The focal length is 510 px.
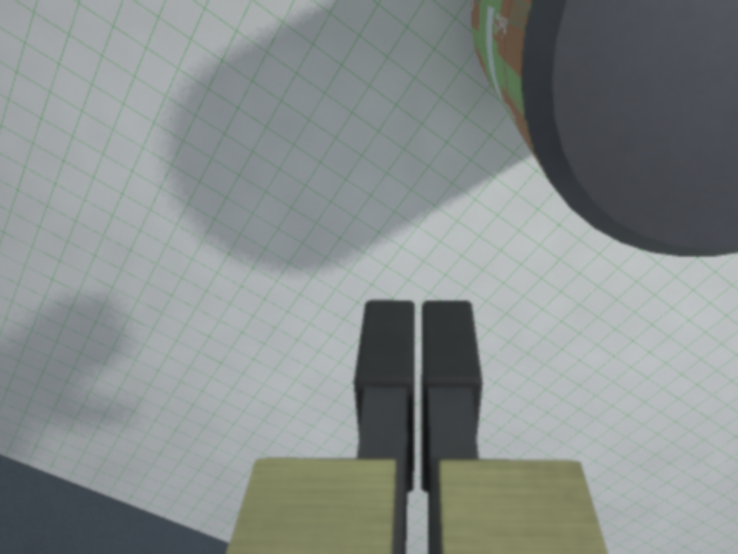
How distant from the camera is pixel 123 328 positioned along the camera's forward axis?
25.4 cm

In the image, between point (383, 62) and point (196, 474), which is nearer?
point (383, 62)

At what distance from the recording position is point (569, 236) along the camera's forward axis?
0.207 meters

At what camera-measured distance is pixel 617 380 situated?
9.63 inches

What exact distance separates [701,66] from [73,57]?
200mm

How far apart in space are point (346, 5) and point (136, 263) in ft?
0.464

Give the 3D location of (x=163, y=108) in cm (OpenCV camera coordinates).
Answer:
(-7.6, -6.3, 19.7)

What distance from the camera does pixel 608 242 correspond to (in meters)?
0.207

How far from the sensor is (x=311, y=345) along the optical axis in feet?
0.819

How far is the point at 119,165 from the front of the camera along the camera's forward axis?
211mm

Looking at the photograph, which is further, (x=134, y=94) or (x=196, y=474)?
(x=196, y=474)

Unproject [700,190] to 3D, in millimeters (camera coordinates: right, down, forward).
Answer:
(57, -15, 83)

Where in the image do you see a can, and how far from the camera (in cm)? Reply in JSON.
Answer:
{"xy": [703, 111], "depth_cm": 7.6}

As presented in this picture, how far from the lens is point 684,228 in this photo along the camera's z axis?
87 millimetres

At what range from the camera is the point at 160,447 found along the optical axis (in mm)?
296

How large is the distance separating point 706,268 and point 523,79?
0.179m

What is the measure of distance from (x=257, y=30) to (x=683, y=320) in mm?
216
